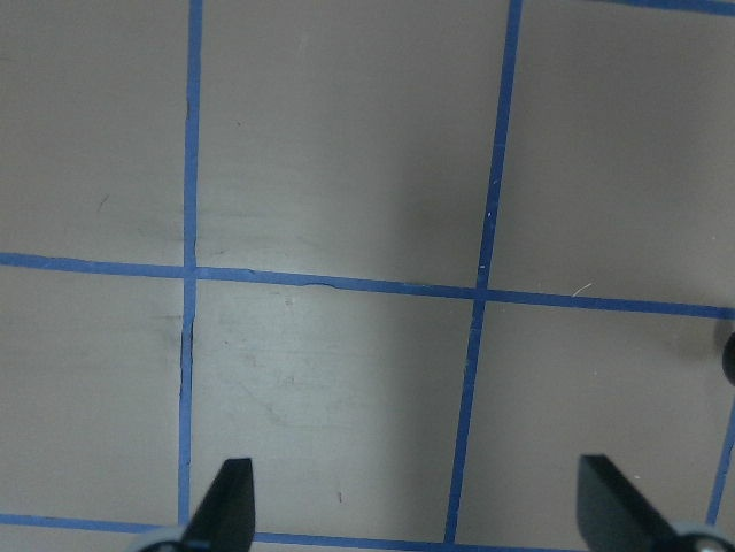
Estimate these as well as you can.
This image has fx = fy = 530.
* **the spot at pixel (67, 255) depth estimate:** 43 centimetres
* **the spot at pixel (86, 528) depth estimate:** 48 centimetres
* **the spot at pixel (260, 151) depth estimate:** 42 centimetres
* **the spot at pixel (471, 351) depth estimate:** 45 centimetres
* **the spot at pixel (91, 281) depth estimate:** 44 centimetres
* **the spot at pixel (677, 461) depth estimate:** 48 centimetres
